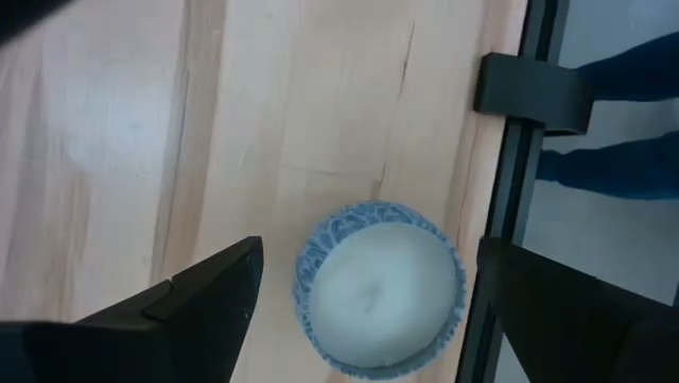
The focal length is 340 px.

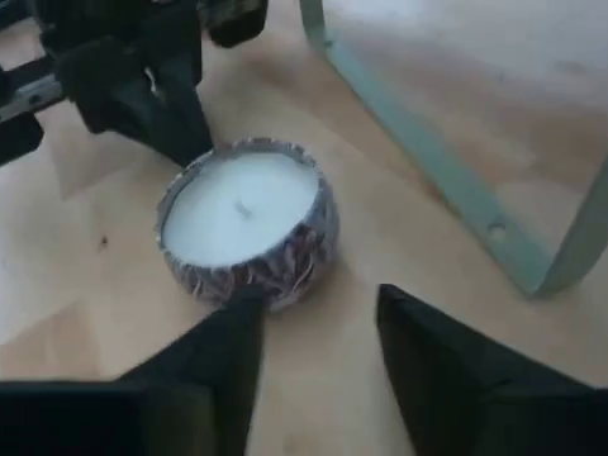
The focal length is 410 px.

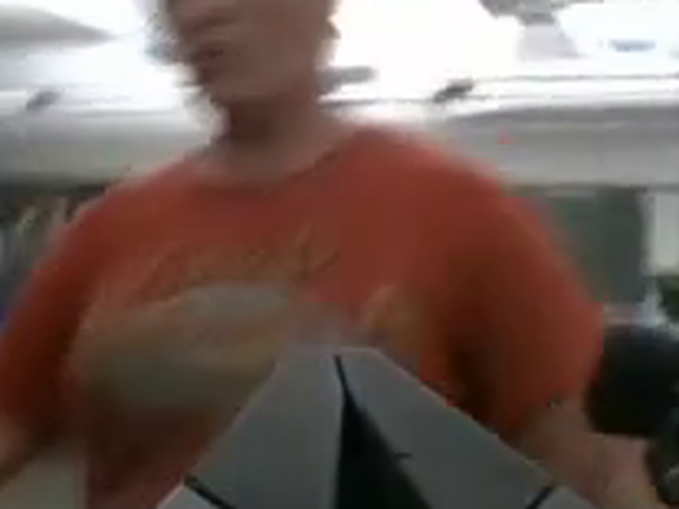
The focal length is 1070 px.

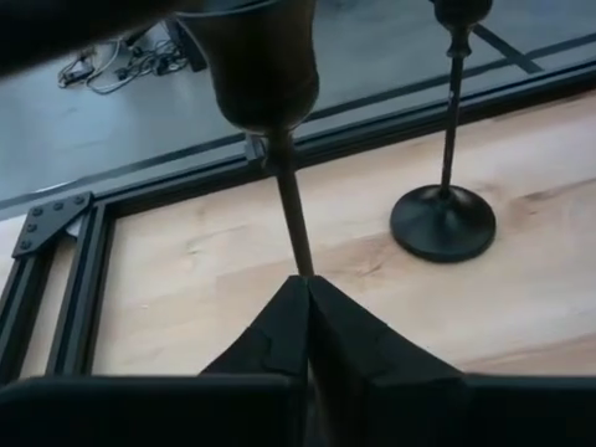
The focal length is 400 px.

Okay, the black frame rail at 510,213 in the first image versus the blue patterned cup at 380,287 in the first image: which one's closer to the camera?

blue patterned cup

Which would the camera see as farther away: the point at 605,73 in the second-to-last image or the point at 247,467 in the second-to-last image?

point at 605,73 in the second-to-last image

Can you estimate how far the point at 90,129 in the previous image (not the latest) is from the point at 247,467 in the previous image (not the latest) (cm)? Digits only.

508.5

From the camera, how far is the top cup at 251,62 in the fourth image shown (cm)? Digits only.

7.8

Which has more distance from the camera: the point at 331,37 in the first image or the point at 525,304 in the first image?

point at 331,37 in the first image

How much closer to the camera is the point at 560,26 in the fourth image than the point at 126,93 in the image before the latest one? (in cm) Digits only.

282.3

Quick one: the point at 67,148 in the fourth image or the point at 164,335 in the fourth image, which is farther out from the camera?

point at 67,148 in the fourth image

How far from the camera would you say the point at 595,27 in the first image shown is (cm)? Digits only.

107.4

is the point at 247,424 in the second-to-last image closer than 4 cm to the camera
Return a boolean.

false

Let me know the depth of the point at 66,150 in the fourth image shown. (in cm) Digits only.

200.5

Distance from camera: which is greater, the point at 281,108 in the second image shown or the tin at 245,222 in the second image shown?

point at 281,108 in the second image shown

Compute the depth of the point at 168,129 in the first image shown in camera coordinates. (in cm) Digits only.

14.3

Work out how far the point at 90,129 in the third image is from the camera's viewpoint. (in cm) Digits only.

498.3

